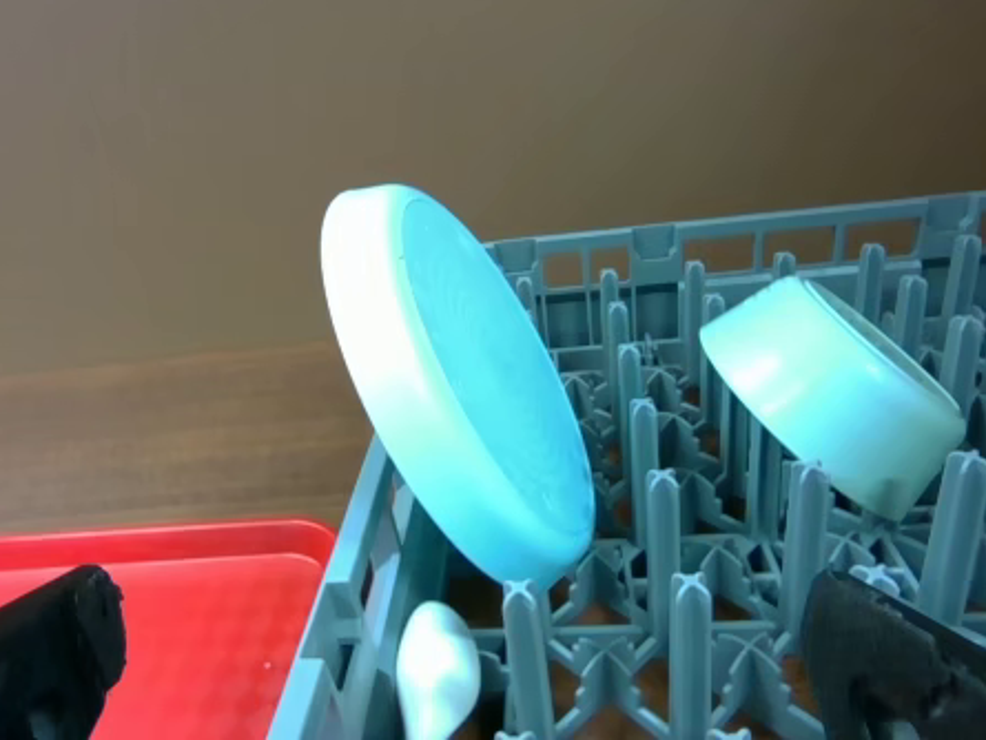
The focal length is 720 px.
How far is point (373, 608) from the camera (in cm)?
25.4
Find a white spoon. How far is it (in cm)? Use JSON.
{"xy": [435, 672], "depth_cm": 25.3}
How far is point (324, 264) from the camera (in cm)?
24.5
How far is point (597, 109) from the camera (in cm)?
56.1
